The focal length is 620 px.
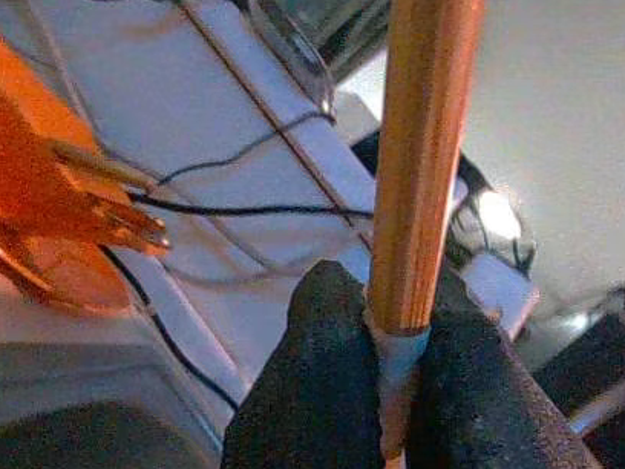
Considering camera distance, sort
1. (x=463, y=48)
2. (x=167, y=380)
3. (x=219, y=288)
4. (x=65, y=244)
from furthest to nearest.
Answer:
1. (x=219, y=288)
2. (x=167, y=380)
3. (x=65, y=244)
4. (x=463, y=48)

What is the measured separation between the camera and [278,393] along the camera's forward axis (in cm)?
6.8

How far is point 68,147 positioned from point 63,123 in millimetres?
169

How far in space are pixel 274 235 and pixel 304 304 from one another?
18.34 inches

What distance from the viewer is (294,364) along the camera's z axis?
0.230 feet

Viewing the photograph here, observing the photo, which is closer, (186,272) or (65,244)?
(65,244)

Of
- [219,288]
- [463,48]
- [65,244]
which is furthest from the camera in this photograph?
[219,288]

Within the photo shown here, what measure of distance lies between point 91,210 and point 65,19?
34.7cm

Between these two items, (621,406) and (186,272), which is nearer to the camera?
(621,406)

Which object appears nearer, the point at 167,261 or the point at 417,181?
the point at 417,181

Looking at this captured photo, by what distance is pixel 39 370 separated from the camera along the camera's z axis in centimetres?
28.0

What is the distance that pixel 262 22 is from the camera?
0.555m

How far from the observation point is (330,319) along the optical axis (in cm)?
7.6

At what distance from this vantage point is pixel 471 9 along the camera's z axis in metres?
0.058

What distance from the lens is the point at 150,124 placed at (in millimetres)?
567

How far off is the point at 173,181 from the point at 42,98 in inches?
5.55

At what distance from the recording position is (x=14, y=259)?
12.53 inches

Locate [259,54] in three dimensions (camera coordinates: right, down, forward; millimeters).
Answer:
(-48, -166, 573)

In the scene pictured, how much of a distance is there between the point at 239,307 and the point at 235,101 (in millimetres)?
187

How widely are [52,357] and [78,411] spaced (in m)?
0.030

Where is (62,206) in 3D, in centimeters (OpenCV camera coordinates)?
(-13.1, -1.5, 32.8)

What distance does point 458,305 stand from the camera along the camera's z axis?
0.080 metres

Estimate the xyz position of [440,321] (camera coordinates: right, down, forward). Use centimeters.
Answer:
(1.6, 1.1, 7.7)
